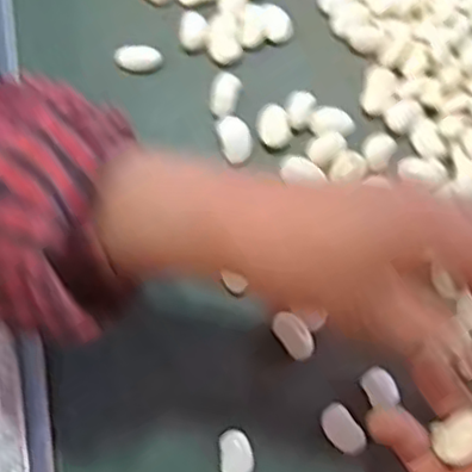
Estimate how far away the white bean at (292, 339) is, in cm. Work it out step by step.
Opposite edges: (277, 313), (310, 357)
Physical span ≈ 2.8 cm
Apparent span = √((310 − 277)² + (357 − 313)²) = 55 px
Focal length ≈ 760 px
Depth = focal length × physical span / apparent span = 760 × 2.8 / 55 = 38.7 cm
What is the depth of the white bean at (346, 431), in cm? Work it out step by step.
Opposite edges: (325, 407), (359, 452)
Physical span ≈ 2.8 cm
Apparent span = √((359 − 325)² + (452 − 407)²) = 56 px
Depth = focal length × physical span / apparent span = 760 × 2.8 / 56 = 38.0 cm
